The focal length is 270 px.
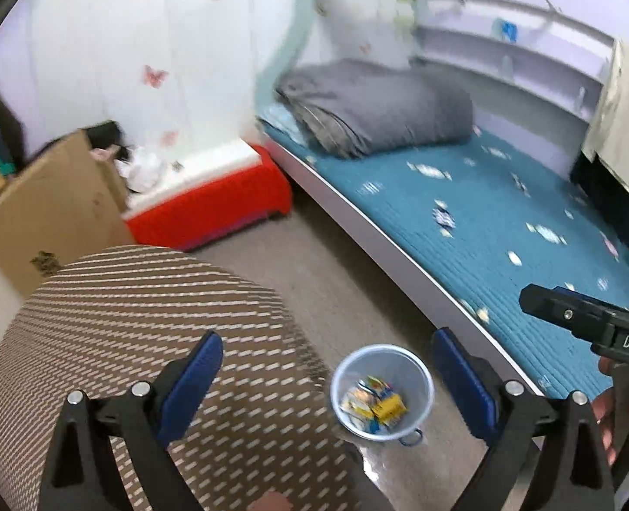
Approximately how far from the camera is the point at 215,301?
0.234 meters

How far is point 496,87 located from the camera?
3.450ft

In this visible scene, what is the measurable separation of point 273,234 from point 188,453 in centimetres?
125.3

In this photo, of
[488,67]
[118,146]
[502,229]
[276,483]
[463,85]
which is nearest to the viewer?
[276,483]

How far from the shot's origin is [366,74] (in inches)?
42.35

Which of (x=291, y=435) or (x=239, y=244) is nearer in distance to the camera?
(x=291, y=435)

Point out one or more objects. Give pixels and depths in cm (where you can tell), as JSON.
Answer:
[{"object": "small blue ring", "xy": [412, 437]}, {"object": "bed", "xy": [489, 210], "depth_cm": 74.6}]

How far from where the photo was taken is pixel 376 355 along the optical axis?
0.662 metres

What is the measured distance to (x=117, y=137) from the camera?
878 mm

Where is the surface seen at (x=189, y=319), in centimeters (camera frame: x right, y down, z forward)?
(-11.5, 5.8, 22.1)

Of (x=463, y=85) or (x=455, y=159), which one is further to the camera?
(x=463, y=85)

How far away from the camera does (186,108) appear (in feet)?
3.583

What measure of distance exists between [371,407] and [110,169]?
4.343 feet

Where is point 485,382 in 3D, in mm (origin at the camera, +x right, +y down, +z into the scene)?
(57, 43, 68)

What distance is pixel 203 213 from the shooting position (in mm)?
1145

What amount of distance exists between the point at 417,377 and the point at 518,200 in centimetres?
75.7

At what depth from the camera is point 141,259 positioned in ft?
0.920

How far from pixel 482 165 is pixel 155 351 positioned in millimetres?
1279
